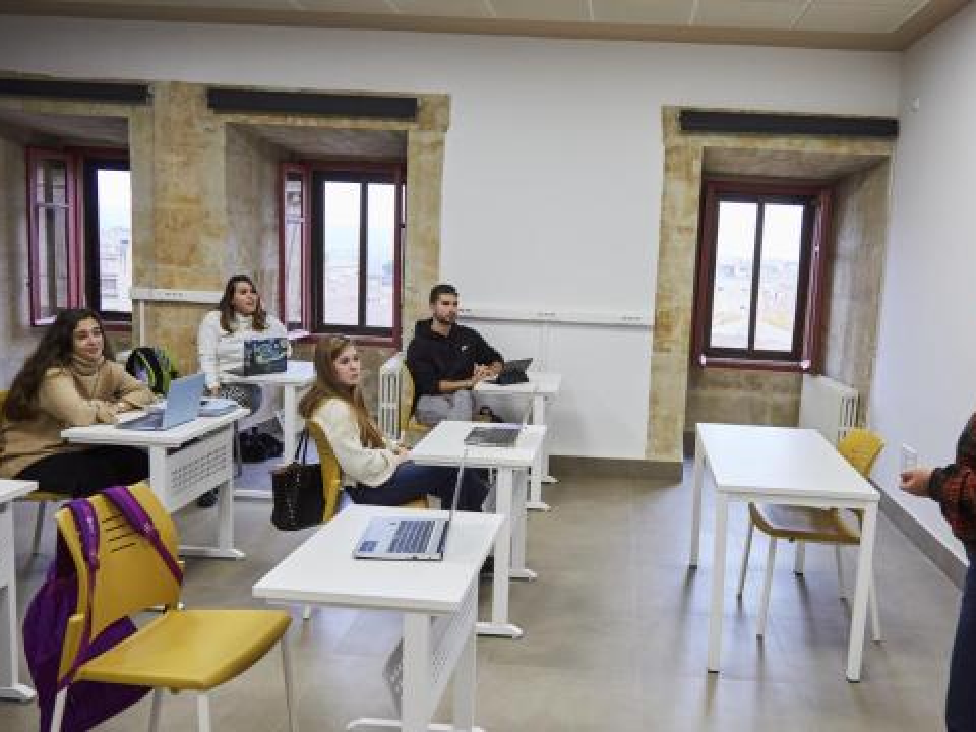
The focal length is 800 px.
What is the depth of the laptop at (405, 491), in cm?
220.9
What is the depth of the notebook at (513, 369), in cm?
525.2
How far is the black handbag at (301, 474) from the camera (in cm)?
314.5
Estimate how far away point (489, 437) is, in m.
3.615
